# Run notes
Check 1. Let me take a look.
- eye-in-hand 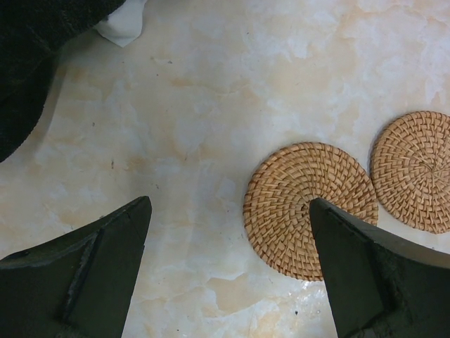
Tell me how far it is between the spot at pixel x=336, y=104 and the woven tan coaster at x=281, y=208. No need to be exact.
around 96 millimetres
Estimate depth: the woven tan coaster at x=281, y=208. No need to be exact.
around 212 millimetres
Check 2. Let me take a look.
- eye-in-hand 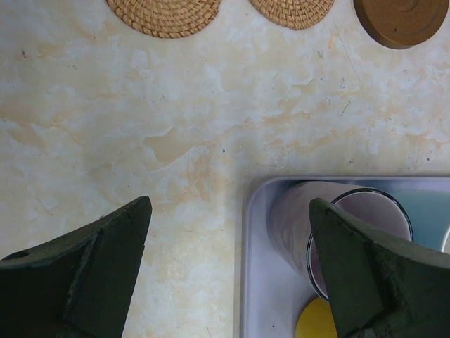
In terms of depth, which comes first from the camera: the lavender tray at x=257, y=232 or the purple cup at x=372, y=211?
the purple cup
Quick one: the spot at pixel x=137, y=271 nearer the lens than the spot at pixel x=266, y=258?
yes
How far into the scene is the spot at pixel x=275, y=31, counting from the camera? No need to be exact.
around 263 millimetres
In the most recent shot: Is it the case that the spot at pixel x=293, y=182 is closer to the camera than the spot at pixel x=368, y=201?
no
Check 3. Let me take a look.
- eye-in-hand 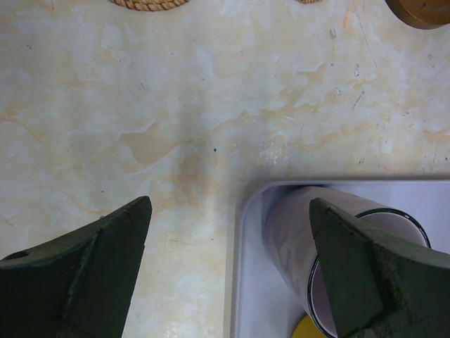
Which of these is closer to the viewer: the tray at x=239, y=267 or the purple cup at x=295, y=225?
the purple cup
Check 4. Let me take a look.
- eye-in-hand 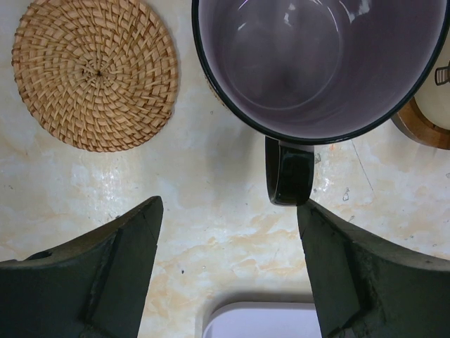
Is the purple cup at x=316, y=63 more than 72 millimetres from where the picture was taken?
yes
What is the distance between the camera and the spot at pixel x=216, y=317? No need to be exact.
around 226 millimetres
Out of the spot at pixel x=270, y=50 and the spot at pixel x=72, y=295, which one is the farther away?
the spot at pixel x=270, y=50
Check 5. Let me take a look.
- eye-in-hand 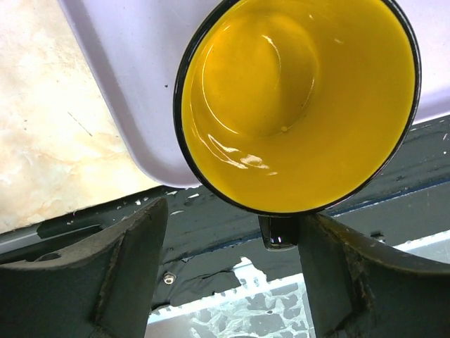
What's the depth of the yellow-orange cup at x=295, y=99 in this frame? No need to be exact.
around 165 millimetres
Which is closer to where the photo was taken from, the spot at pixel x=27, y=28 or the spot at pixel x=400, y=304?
the spot at pixel x=400, y=304
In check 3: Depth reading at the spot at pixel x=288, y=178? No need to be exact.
around 240 millimetres
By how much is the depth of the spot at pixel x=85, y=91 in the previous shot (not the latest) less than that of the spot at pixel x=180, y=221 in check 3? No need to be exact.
44 millimetres
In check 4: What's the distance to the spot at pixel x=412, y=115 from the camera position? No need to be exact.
around 182 millimetres
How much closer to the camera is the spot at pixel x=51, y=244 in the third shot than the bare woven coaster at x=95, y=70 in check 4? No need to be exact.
92 millimetres
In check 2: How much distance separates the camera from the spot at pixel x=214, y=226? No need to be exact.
around 261 millimetres
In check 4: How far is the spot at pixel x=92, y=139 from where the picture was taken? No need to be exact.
around 189 millimetres
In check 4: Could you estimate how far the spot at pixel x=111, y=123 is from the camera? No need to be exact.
around 186 millimetres
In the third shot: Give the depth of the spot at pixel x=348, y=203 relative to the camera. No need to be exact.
around 173 millimetres
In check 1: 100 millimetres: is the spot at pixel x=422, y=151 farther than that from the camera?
yes
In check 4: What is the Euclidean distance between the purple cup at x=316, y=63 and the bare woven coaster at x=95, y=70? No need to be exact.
around 140 millimetres
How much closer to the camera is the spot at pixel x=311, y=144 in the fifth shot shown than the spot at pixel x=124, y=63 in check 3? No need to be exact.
55 millimetres
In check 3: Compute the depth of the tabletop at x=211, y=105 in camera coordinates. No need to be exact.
around 216 millimetres
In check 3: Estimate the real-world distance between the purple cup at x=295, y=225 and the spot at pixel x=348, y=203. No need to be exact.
around 38 millimetres
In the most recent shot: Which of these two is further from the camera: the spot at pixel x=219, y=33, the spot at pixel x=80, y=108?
the spot at pixel x=80, y=108
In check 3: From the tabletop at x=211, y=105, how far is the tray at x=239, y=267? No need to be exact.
around 139 millimetres
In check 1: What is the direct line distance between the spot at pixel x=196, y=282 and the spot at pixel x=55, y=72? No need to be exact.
around 195 millimetres
